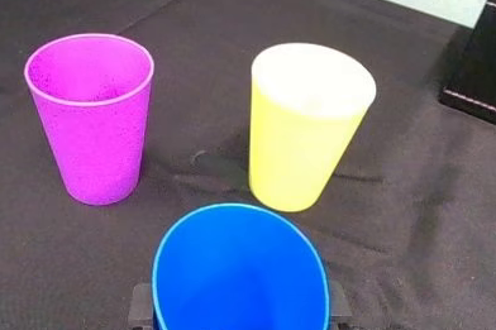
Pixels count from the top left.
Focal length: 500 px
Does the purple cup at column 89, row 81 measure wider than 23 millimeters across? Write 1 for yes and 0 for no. 1
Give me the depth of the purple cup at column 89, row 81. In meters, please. approximately 0.285 meters
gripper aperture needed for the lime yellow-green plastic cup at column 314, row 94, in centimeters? approximately 5.4 centimeters
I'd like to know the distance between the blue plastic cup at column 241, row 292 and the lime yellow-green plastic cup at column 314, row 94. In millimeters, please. approximately 136 millimeters
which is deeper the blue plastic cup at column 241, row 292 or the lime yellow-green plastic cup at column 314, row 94 the lime yellow-green plastic cup
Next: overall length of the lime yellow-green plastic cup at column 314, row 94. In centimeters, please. approximately 9.3 centimeters
